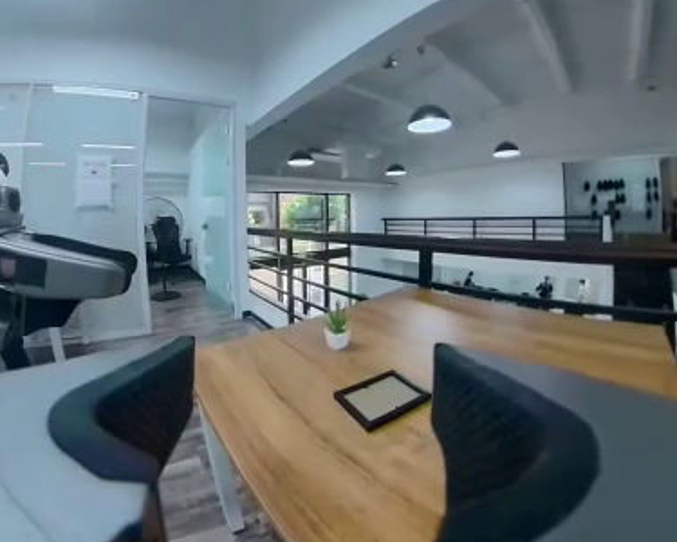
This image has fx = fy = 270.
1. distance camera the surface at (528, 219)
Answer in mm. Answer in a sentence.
The distance from the camera to the surface at (528, 219) is 5183 millimetres.
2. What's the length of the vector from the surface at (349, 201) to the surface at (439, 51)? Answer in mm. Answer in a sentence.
The actual distance between the surface at (349, 201) and the surface at (439, 51) is close to 4307 millimetres.
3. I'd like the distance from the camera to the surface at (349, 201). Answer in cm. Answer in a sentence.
The surface at (349, 201) lies at roughly 688.6 centimetres from the camera.
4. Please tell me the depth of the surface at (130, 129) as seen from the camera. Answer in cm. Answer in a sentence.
The distance from the camera to the surface at (130, 129) is 182.7 centimetres.
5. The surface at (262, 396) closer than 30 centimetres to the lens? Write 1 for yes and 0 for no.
0
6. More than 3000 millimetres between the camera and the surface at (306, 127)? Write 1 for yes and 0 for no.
1
